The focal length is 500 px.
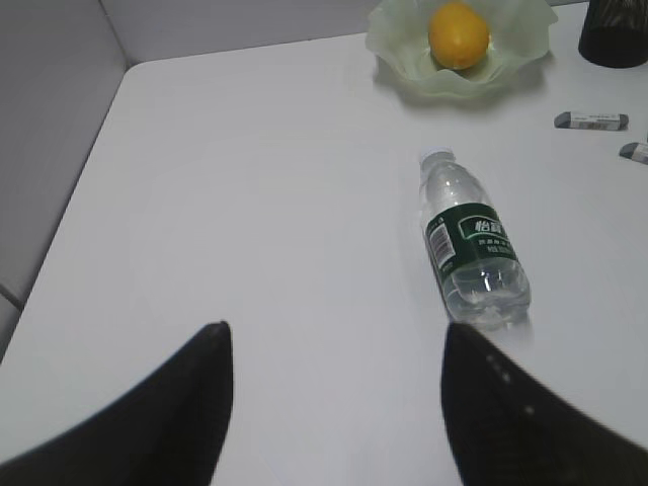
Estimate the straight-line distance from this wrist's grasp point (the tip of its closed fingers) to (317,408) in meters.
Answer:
0.251

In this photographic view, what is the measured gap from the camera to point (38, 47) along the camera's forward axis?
505 mm

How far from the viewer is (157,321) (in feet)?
1.371

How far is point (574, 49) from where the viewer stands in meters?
0.600

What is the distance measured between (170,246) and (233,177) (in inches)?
3.99

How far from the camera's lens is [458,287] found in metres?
0.356

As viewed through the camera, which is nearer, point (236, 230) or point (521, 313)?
point (521, 313)

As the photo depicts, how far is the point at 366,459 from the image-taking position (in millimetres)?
327

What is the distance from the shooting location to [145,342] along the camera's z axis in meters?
0.405

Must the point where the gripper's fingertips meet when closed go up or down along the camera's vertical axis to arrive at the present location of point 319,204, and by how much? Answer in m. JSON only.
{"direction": "up", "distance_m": 0.056}

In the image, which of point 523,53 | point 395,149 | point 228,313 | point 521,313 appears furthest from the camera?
point 523,53

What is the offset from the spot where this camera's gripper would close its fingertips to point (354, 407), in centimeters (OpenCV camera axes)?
(1.9, 9.2, 23.0)

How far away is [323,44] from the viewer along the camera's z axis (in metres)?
0.681

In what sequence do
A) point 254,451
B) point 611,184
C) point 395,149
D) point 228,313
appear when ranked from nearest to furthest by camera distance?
point 254,451 < point 228,313 < point 611,184 < point 395,149

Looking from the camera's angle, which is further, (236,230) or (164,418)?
(236,230)

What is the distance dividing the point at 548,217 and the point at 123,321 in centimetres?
37.6

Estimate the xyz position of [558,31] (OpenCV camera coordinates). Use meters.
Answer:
(0.293, -0.242, 0.629)

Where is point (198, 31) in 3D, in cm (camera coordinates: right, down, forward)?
(-16.8, -26.0, 67.4)

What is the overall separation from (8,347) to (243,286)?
20.0cm

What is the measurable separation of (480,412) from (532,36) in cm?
56.9

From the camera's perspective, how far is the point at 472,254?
357 mm

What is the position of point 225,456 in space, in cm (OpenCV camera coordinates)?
(-6.7, 15.6, 33.9)

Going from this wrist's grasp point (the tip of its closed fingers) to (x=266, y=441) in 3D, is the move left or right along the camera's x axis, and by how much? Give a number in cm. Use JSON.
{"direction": "left", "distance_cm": 4.2}

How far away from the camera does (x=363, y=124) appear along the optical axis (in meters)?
0.558

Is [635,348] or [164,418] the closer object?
[164,418]

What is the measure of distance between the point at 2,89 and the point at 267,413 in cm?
36.6

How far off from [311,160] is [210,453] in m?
0.440
